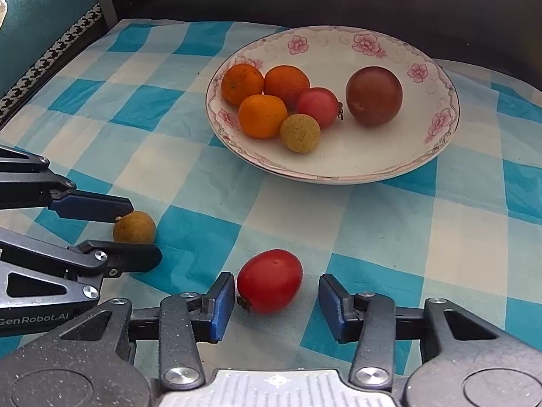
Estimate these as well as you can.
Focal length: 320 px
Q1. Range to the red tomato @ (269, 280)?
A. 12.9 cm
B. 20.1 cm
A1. A

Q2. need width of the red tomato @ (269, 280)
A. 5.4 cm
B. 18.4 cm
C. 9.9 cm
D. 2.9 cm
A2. D

